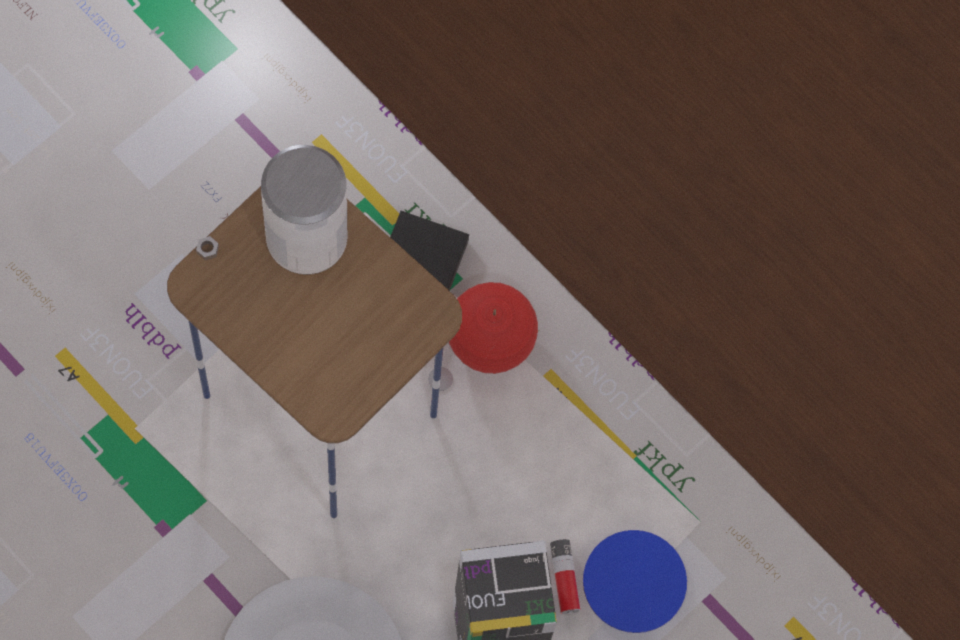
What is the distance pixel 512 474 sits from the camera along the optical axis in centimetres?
234.1

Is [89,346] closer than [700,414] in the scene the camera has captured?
Yes

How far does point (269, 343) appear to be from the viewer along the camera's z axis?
6.765 feet

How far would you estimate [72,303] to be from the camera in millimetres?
2376

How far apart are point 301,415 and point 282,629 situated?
0.312 m

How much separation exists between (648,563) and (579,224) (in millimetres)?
973

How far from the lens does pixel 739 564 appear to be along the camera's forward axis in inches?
91.48

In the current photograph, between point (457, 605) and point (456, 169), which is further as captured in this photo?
point (456, 169)

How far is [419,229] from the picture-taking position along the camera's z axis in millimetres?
2391

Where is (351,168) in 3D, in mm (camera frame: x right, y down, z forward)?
(-122, -144, 2432)

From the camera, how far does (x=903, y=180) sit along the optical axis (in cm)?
326.5

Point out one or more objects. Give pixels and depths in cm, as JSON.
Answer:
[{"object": "box", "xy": [504, 593], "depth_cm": 209.9}, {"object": "battery", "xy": [565, 576], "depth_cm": 229.3}]

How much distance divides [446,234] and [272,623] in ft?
1.304

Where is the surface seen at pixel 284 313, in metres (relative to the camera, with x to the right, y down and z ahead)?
(-0.158, -0.005, 2.071)

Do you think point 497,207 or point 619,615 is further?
point 497,207

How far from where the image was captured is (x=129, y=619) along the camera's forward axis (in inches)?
89.89

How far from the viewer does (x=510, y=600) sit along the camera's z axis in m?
2.098

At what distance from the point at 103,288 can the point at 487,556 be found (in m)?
0.502
